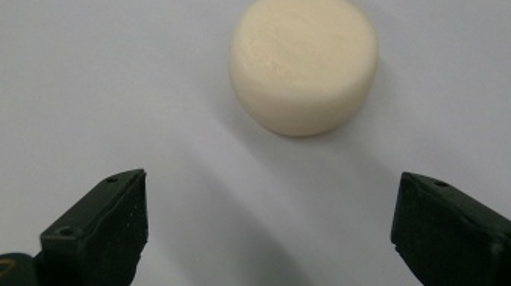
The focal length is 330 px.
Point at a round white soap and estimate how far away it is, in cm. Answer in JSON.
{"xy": [303, 60], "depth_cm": 13.3}
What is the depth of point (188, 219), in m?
0.15
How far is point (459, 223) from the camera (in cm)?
7.1
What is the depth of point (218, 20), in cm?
18.0
